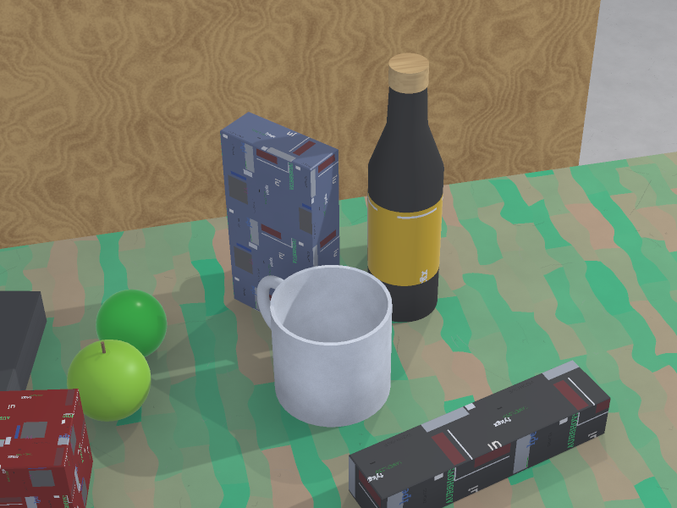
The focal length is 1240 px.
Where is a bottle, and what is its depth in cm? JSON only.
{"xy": [406, 196], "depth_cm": 95.7}
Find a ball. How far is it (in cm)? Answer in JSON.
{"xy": [133, 320], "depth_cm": 97.1}
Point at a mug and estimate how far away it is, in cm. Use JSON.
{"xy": [323, 368], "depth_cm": 90.9}
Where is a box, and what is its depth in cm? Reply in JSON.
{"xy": [277, 202], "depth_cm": 95.8}
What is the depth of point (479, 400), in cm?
91.2
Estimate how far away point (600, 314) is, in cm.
104.4
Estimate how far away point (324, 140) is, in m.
1.467
